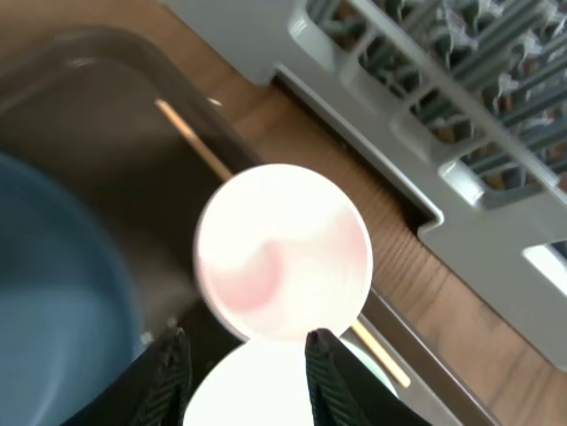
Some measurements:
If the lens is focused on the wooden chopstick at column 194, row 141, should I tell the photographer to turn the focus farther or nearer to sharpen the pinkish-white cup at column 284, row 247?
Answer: Nearer
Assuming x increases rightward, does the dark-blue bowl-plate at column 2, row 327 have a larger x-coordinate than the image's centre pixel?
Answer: No
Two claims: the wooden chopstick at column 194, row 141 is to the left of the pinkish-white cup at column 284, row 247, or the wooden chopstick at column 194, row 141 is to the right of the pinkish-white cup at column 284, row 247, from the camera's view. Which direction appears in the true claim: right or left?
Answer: Left
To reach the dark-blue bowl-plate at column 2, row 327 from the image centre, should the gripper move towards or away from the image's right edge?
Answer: Away from
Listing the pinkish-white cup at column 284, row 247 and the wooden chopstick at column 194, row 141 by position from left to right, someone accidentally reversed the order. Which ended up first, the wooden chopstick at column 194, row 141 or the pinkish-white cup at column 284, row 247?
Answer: The pinkish-white cup
